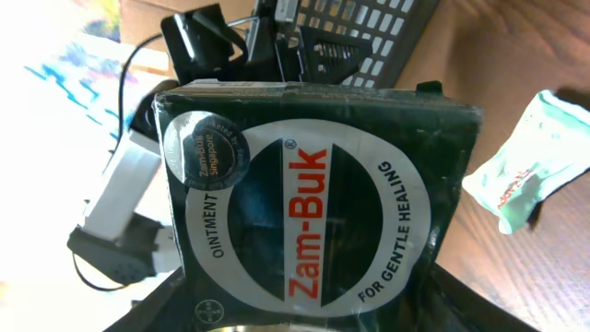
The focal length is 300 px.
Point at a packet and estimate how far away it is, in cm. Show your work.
Location: (316, 169)
Endpoints: (171, 206), (455, 206)
Apparent span = 455 - 171 = 284 px
True span: about 6.3 cm
Distance = focal length * true span / apparent span = 300 * 6.3 / 284 = 6.7 cm
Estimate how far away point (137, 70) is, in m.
0.89
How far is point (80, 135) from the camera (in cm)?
99.8
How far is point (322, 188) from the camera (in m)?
0.06
